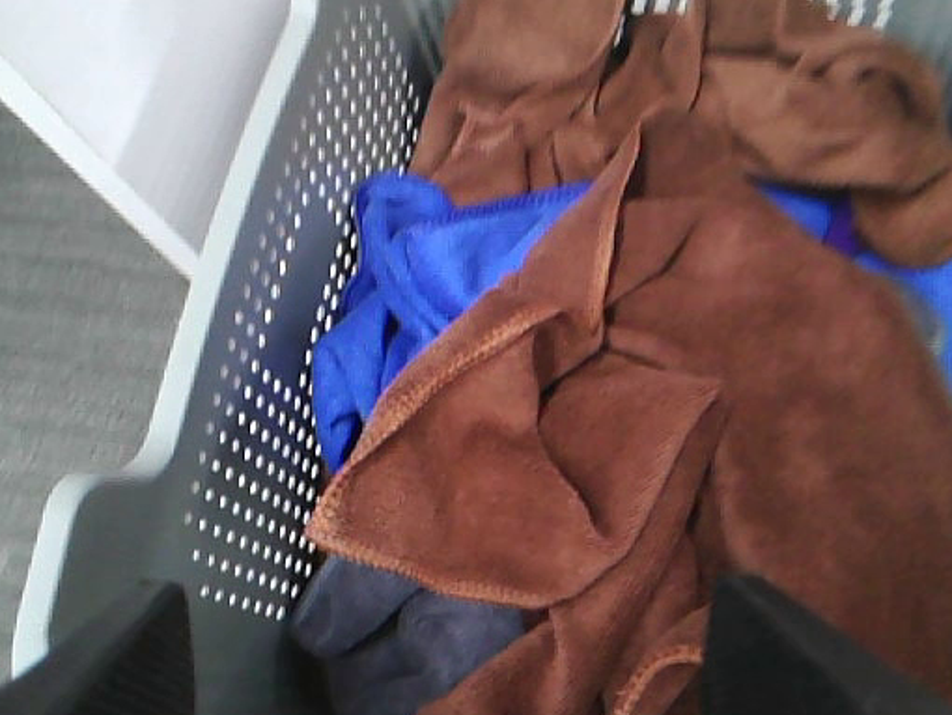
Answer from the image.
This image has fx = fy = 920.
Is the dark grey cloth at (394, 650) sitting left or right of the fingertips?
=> Left.
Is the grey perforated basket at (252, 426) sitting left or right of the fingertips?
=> Left.
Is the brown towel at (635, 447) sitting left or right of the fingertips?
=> Right.
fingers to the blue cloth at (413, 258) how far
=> 264 mm.
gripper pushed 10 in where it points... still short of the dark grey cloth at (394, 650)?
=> No.
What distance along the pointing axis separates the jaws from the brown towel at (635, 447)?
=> 160 mm.
